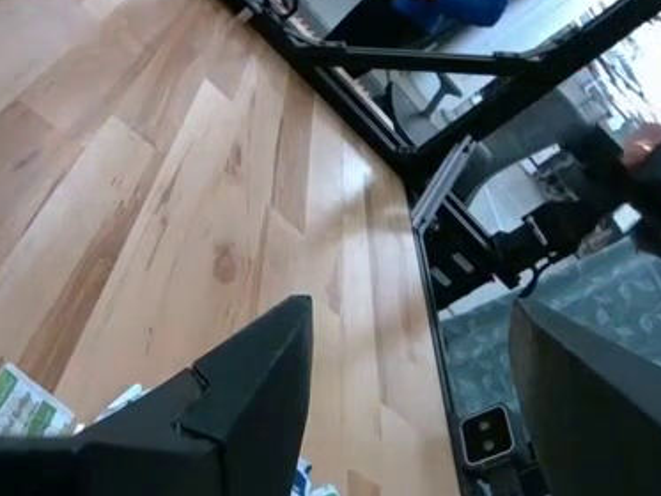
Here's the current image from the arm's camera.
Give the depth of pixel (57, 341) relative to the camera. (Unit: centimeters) Close to 25.9 centimeters.
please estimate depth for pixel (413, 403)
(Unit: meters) Pixel (413, 403) sits about 0.479 meters away.
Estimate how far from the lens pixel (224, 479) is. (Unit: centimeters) Approximately 5.8 centimeters.
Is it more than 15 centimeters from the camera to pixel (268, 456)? no
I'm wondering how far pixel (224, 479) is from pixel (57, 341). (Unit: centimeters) Around 23.0 centimeters.
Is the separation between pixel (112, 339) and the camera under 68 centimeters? yes
